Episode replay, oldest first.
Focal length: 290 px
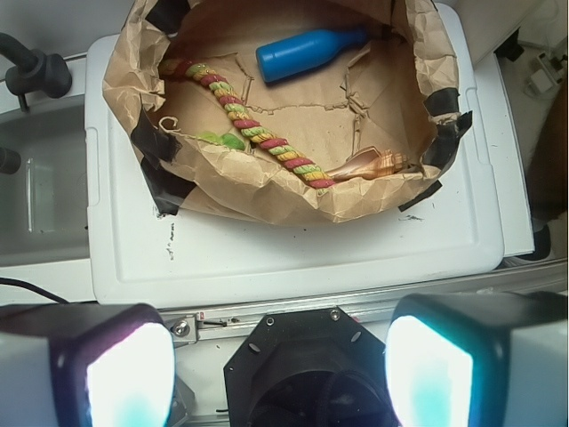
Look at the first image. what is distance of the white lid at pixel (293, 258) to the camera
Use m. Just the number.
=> 0.287
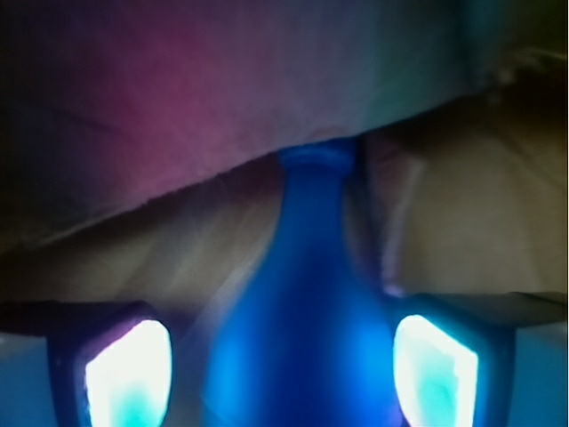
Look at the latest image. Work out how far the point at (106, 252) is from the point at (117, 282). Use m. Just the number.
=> 0.012
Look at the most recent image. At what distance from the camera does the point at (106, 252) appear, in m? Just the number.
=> 0.103
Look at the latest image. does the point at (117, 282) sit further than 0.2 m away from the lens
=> no
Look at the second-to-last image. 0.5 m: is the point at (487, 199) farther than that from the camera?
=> no
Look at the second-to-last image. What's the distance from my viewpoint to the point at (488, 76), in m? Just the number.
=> 0.295
